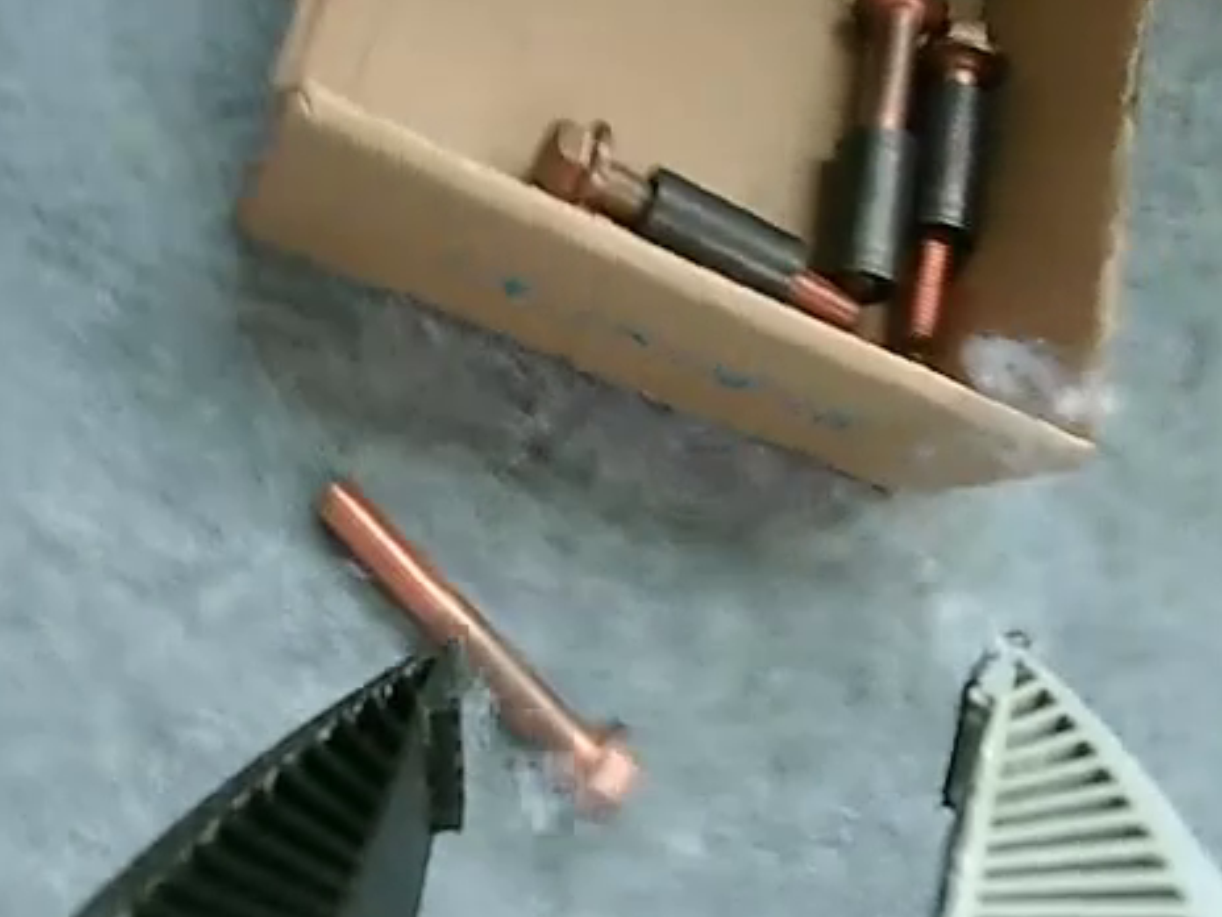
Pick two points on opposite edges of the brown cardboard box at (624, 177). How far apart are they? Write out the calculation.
True size: about 16.5 cm
Edge pixels: (251, 177), (1125, 177)
Size in pixels = 1125 - 251 = 874 px
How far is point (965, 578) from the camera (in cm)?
26.2
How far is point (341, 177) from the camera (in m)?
0.18
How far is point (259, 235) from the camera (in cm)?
21.7
